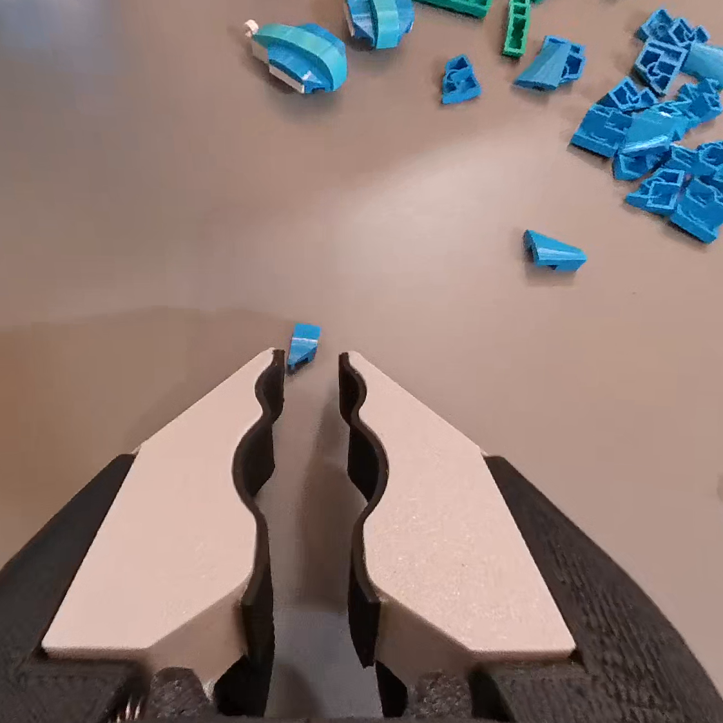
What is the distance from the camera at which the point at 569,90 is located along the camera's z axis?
0.724 ft

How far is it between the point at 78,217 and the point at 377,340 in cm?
11.1

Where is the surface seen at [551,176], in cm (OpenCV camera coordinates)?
(6.7, -6.6, 20.3)

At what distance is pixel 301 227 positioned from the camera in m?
0.182

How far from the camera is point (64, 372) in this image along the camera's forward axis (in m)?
0.151

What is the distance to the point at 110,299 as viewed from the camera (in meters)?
0.163

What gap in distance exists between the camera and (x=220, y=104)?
200mm

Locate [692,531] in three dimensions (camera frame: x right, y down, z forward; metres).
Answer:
(0.093, 0.050, 0.155)

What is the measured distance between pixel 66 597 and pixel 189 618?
0.058ft

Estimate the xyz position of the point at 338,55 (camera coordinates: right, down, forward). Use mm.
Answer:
(-10, -108, 195)

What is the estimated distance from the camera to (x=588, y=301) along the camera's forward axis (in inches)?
7.19

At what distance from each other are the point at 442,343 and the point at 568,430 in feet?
0.152

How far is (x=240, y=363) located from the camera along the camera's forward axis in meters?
0.160

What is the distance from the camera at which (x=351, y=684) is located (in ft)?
0.418

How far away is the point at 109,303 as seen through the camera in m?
0.162
